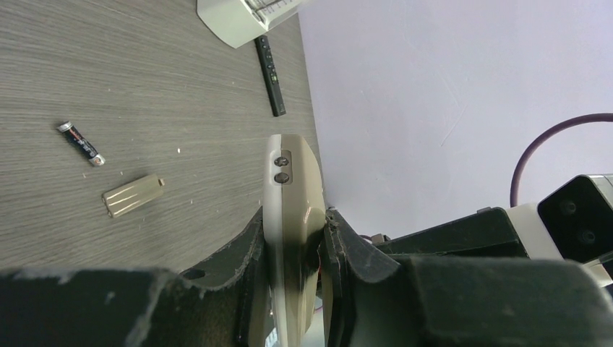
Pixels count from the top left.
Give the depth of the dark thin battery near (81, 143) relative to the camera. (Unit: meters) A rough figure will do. 0.25 meters
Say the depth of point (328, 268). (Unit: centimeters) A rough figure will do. 10 centimeters
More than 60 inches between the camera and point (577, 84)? nope
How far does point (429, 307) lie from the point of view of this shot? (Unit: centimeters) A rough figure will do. 3 centimeters
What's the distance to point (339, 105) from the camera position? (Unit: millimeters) 846 millimeters
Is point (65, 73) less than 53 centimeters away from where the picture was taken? yep
